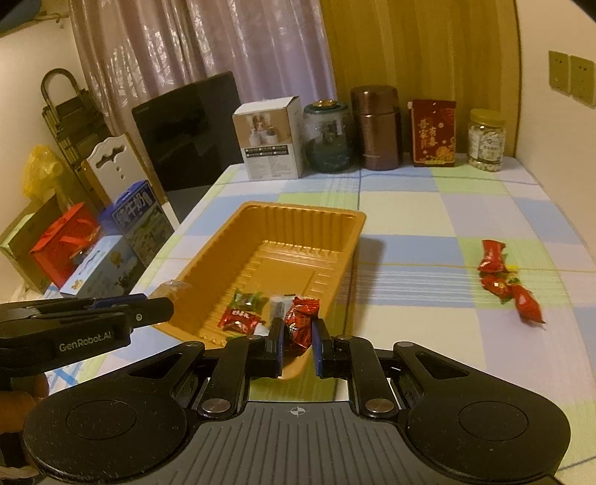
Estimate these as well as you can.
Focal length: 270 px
The table at (x=410, y=209) or the red candy at (x=300, y=324): which one is farther away from the camera? Return JSON.
Answer:
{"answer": "table"}
How far does the camera sit from the orange tray at (x=337, y=239) in centimetres? Return JSON.
Answer:
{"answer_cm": 42.7}
Tell me how far into the scene the point at (x=258, y=27) sits, measured from the camera. [centimetres] Return JSON.
Answer:
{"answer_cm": 111.1}
Tell me the distance between the point at (x=333, y=320) and the red candy at (x=300, y=324). [centimetres] Return JSON.
Answer:
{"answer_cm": 21.4}
